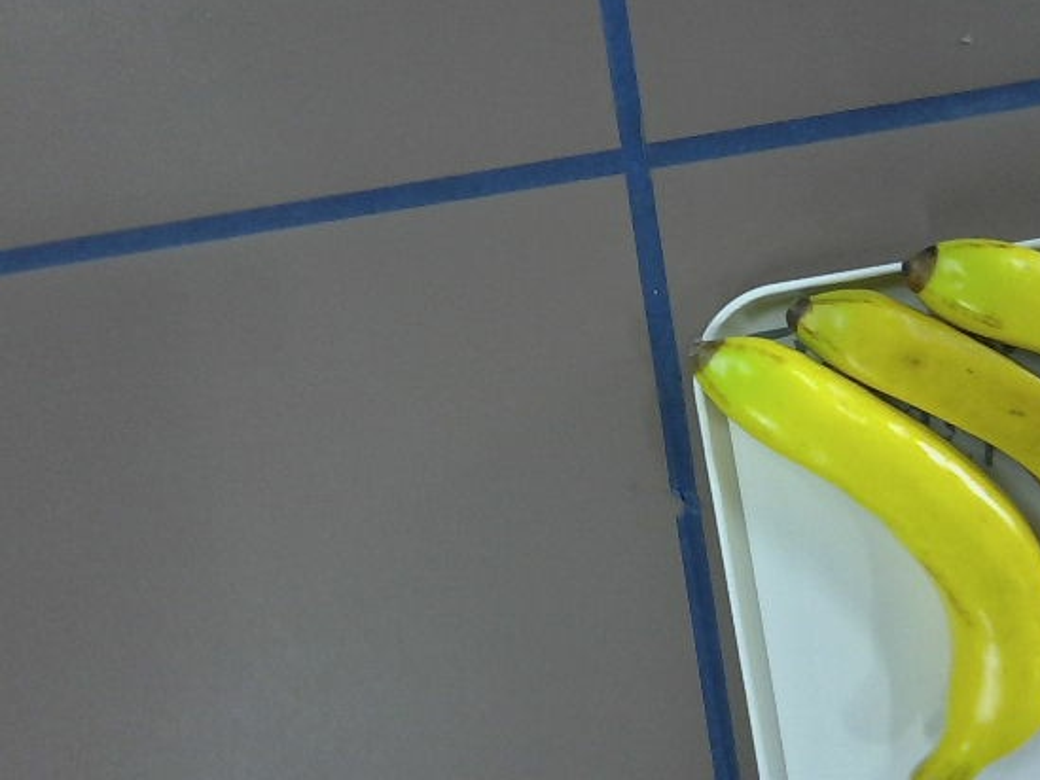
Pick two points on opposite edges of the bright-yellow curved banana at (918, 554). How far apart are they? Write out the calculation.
Actual span ~ 16.0 cm
Edges: (813, 362), (1021, 742)
Apparent span = sqrt((1021 - 813)**2 + (742 - 362)**2) = 433 px
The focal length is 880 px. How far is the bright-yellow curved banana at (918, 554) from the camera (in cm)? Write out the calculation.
Distance = focal length * actual span / apparent span = 880 * 16.0 / 433 = 32.5 cm
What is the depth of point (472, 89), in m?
0.338
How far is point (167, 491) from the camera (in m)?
0.356
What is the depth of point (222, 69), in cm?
34.2
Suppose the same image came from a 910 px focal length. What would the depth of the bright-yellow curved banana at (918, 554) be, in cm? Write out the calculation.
Distance = focal length * actual span / apparent span = 910 * 16.0 / 433 = 33.6 cm
